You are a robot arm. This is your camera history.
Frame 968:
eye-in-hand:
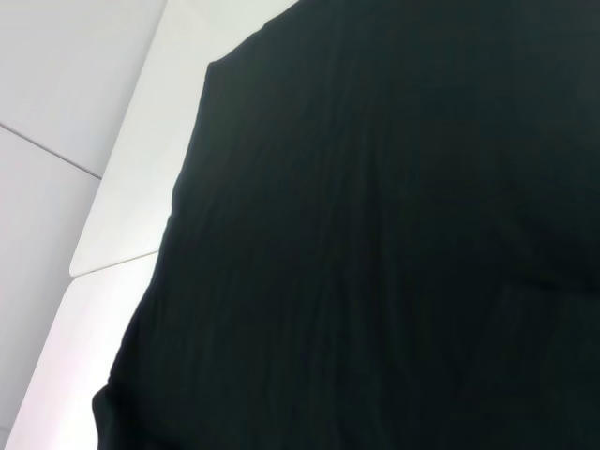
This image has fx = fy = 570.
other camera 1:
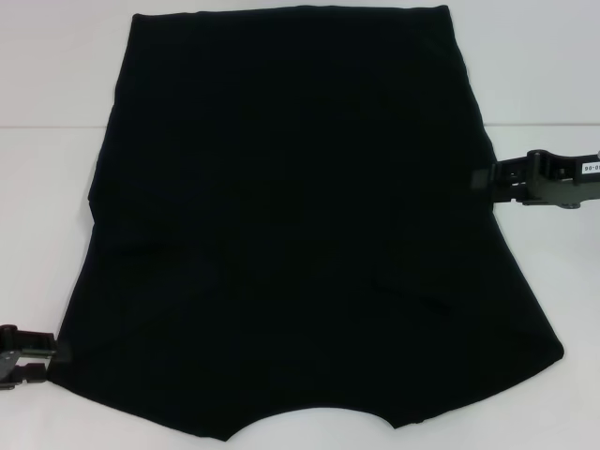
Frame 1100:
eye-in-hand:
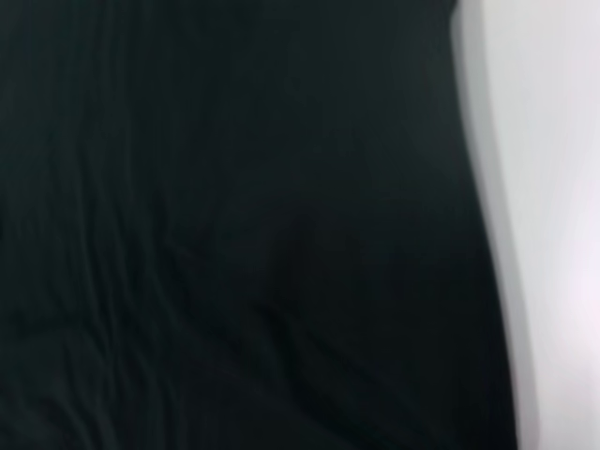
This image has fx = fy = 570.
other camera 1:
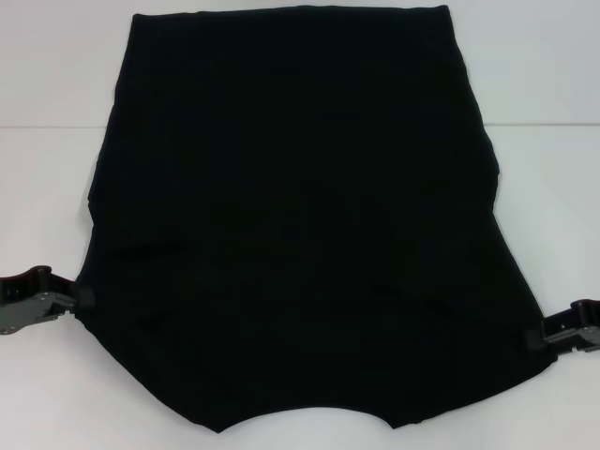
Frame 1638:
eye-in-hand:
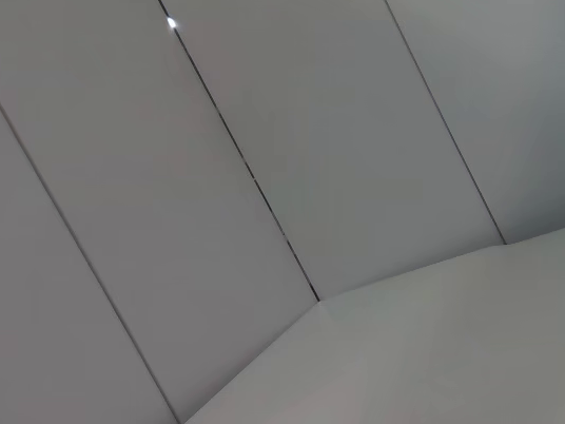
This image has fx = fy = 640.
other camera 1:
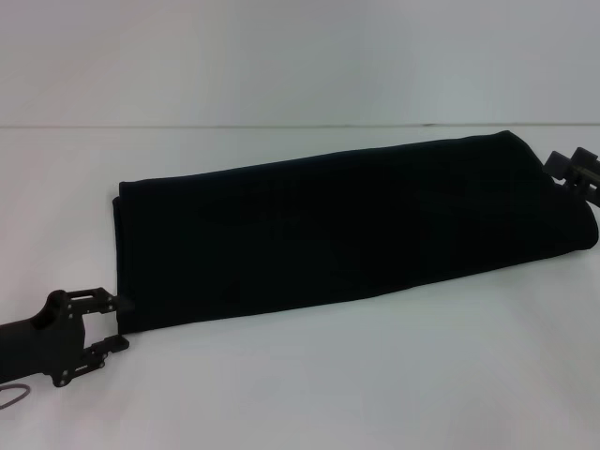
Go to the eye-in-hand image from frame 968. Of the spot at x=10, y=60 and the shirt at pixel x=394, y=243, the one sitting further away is the spot at x=10, y=60.
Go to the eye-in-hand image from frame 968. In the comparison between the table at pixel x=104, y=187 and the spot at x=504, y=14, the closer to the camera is the spot at x=504, y=14.
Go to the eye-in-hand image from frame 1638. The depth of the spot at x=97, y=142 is 1.095 m.
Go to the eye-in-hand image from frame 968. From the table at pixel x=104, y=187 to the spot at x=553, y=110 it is 0.694 m.
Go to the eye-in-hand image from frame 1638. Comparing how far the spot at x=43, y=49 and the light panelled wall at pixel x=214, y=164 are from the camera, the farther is the light panelled wall at pixel x=214, y=164.
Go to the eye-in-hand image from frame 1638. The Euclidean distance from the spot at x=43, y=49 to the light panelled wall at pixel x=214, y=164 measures 0.359 m.
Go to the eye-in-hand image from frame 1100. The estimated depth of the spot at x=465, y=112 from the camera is 0.218 m.
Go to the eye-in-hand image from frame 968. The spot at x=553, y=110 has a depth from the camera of 0.351 m.
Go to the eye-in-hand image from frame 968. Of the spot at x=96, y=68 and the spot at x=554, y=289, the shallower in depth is the spot at x=554, y=289.
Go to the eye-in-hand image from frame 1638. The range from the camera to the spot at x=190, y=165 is 1.207 m.
